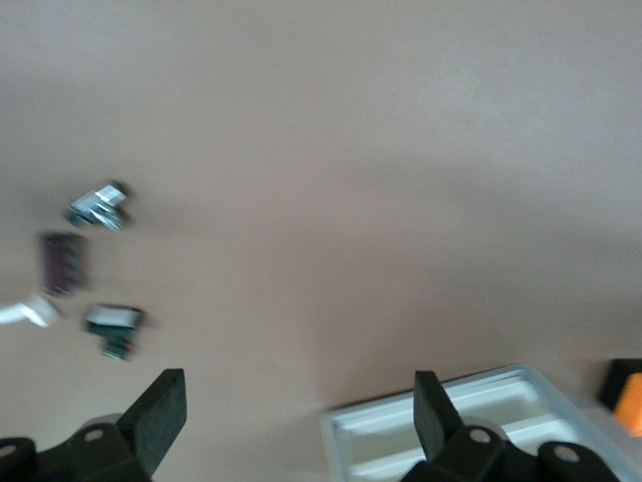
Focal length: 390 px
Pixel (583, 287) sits 49.8 cm from the camera.
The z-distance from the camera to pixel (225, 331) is 46.0 cm.
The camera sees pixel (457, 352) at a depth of 51.1 cm.
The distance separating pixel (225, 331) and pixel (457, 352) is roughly 30.1 cm.
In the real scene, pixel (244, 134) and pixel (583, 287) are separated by 45.9 cm, point to point.
